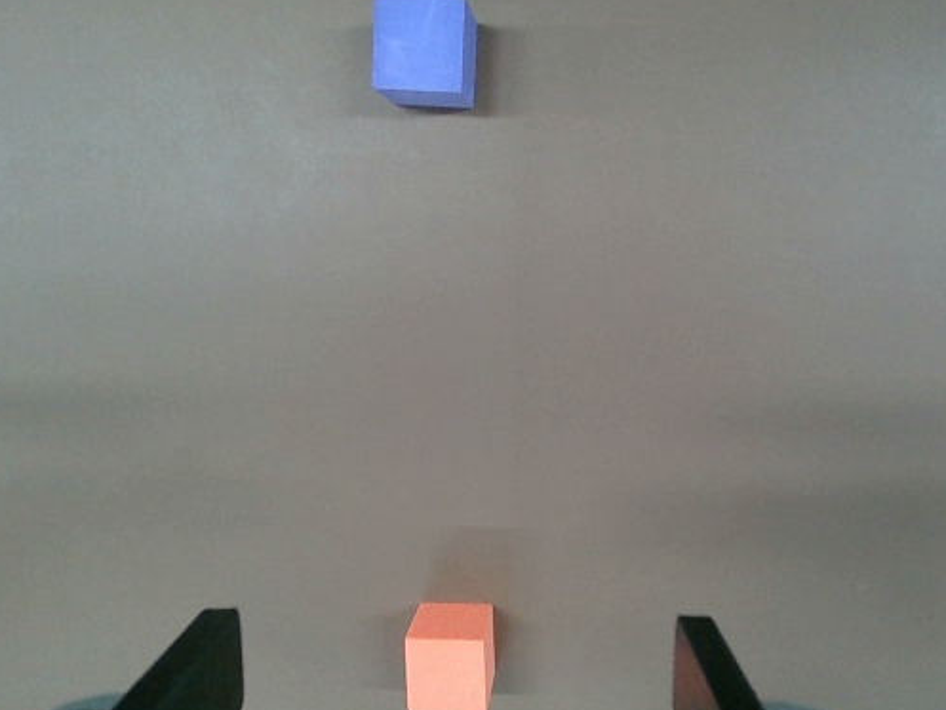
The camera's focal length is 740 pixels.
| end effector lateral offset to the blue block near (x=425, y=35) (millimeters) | 43 left |
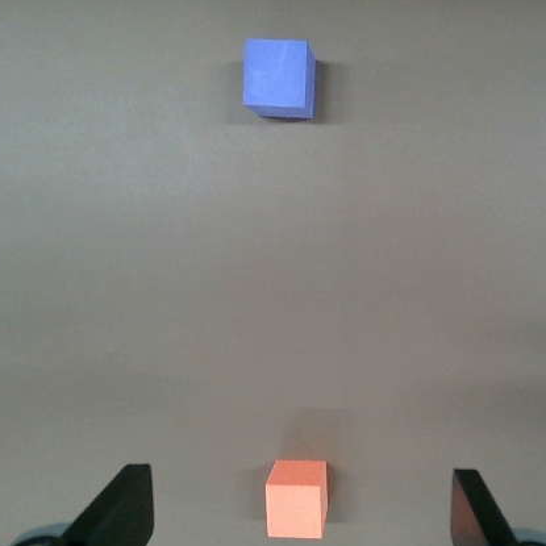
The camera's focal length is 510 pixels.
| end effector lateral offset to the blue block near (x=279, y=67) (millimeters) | 43 left |
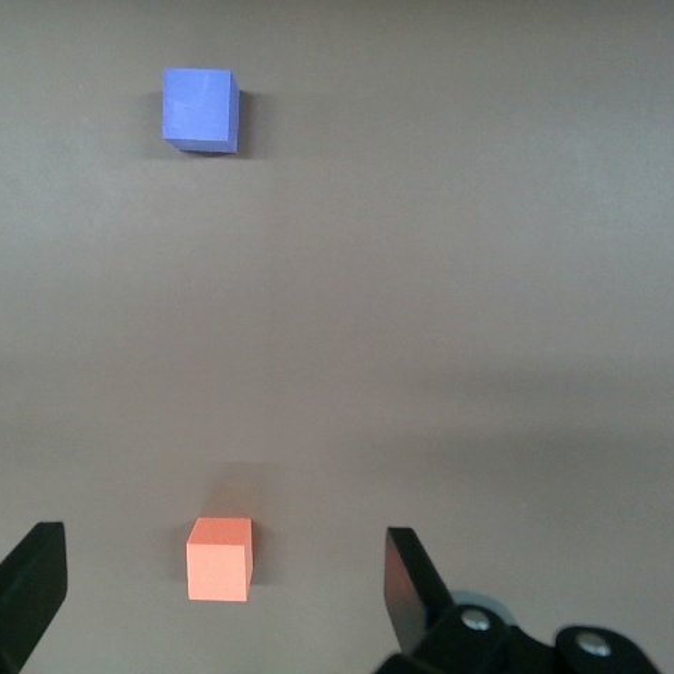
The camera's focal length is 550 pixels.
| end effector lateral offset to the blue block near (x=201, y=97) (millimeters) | 43 left |
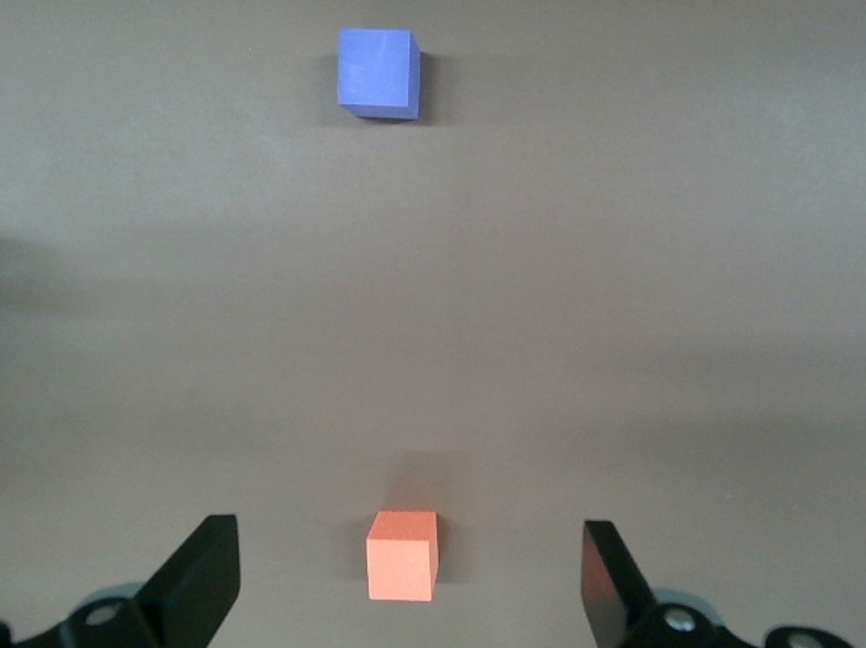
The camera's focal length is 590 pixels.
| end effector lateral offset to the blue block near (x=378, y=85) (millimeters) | 48 left |
